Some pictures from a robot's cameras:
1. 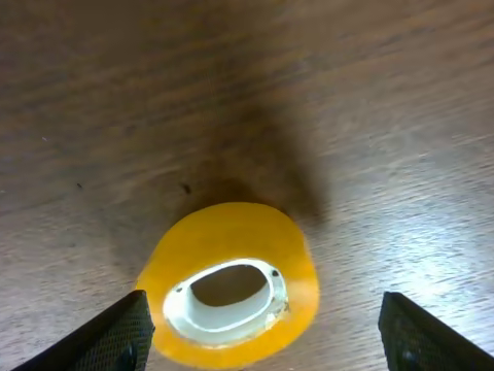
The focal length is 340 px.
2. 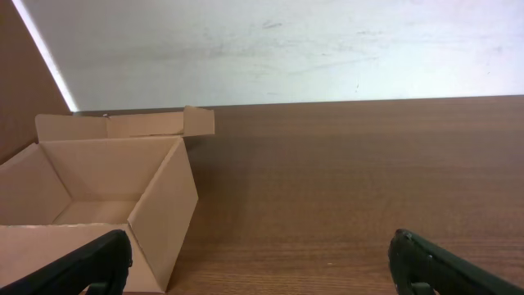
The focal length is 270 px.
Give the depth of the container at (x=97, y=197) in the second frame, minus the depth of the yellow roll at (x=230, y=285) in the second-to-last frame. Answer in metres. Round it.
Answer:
0.25 metres
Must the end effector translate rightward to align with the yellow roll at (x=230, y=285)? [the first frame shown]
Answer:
no
